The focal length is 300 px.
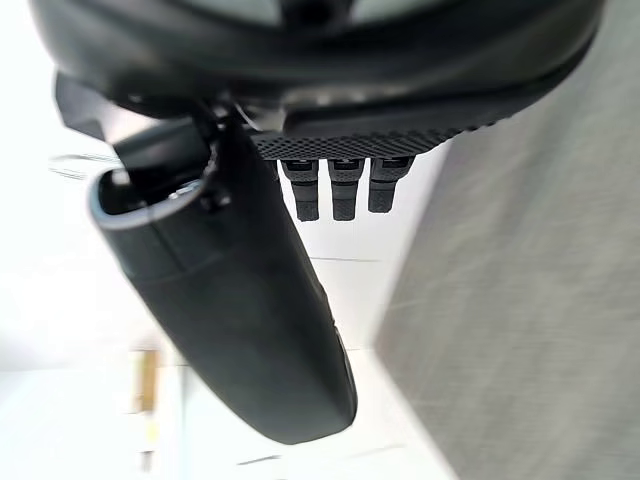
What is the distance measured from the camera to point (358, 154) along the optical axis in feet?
0.292

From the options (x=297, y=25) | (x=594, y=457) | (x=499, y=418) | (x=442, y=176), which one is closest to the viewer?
(x=297, y=25)

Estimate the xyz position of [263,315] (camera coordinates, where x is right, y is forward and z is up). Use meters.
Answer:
(-0.011, 0.053, -0.012)

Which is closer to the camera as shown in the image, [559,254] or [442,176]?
[559,254]

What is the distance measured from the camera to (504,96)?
0.184 ft

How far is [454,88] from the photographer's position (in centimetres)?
5.3

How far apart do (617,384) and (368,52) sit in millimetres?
787

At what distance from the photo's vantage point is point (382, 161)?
0.443ft

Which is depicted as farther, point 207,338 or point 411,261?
point 411,261

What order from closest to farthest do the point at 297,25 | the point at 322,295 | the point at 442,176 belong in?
the point at 297,25, the point at 322,295, the point at 442,176

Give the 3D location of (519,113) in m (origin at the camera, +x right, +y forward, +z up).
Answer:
(0.482, 0.741, 0.326)

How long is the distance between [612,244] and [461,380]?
0.503 m

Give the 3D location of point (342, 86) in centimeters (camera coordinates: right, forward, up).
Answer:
(0.3, 4.9, 2.6)

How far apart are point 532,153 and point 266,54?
852 millimetres

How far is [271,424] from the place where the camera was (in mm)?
67

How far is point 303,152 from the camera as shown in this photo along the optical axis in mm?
84

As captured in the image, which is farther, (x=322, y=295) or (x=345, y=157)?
(x=345, y=157)

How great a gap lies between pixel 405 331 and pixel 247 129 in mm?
1106

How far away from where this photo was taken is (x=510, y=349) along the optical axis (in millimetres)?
734

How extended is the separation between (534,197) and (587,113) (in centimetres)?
19.0

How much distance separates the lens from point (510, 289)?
741 mm

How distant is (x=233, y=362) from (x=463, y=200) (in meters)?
0.937

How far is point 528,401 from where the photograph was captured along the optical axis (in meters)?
0.690
